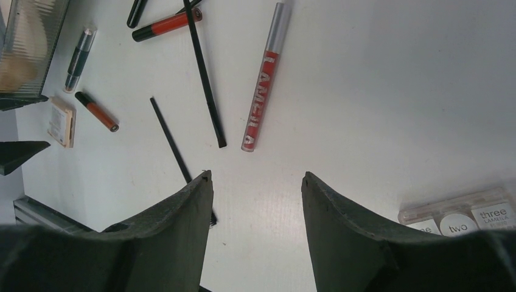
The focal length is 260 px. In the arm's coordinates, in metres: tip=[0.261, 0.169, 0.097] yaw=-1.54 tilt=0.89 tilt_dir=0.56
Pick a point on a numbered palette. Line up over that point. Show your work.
Numbered palette: at (469, 216)
Spot straight below the gripper: (314, 151)
Error right in the picture ≈ 0.109 m
Error up in the picture ≈ -0.030 m
Picture right, in the arm's axes = (cos(yaw), sin(yaw)) = (cos(-1.54), sin(-1.54)) = (0.031, -1.000)
Picture up, in the arm's axes = (-sin(yaw), cos(yaw)) = (1.000, 0.031)
Move = error right × picture right + error up × picture up = 0.109 × (0.031, -1.000) + (-0.030) × (1.000, 0.031) = (-0.027, -0.110) m
Goal = tip + move = (0.261, 0.169) + (-0.027, -0.110) = (0.234, 0.059) m
Length of the move = √((-0.027)² + (-0.110)²) = 0.113 m
Lined up before the move (within 0.02 m)? 0.113 ≥ 0.02, so no
